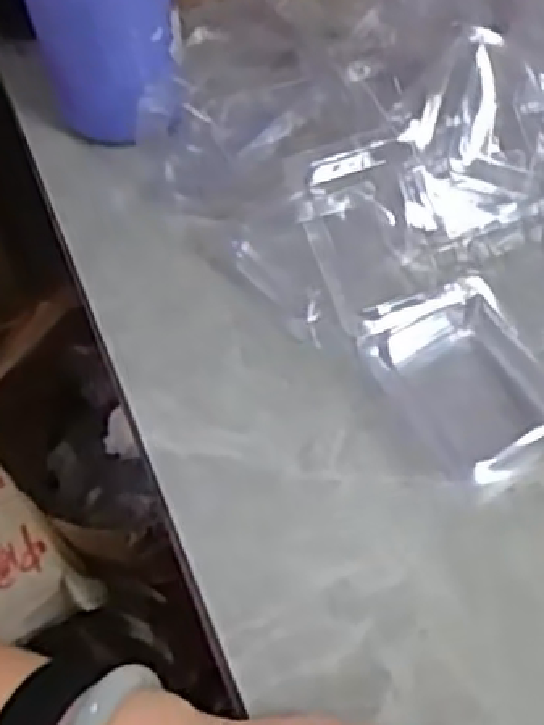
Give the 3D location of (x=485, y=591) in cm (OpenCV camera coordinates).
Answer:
(9.0, 9.4, 40.8)

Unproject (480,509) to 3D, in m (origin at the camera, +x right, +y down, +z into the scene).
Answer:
(0.092, 0.064, 0.428)

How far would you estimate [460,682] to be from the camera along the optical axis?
1.278 feet

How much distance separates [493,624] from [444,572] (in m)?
0.03

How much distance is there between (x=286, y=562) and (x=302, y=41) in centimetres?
29.2

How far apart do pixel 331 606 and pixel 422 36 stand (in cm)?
32.5

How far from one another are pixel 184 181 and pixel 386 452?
7.82 inches

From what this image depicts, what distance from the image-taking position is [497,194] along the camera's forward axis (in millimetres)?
500

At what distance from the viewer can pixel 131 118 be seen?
0.54 metres

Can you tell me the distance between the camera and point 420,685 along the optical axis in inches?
15.37

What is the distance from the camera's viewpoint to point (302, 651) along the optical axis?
0.40 metres

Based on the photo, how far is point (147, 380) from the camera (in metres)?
0.48

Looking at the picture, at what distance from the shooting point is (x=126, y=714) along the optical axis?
36.7 cm

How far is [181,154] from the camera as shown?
55.1cm

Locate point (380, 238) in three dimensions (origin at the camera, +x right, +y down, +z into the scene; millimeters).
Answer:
(59, -67, 516)

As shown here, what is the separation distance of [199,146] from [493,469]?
249mm

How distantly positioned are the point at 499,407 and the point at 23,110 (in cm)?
33.3

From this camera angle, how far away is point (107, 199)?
537mm
